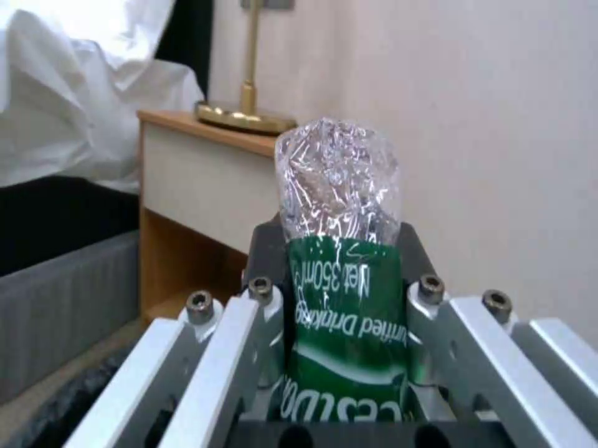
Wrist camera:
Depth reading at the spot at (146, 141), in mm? 654 mm.
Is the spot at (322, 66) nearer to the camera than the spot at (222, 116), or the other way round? The spot at (222, 116).
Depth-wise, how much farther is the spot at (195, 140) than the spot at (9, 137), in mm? 142 mm.
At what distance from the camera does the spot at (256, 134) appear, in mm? 614 mm.
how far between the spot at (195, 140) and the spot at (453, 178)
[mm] 577 mm.
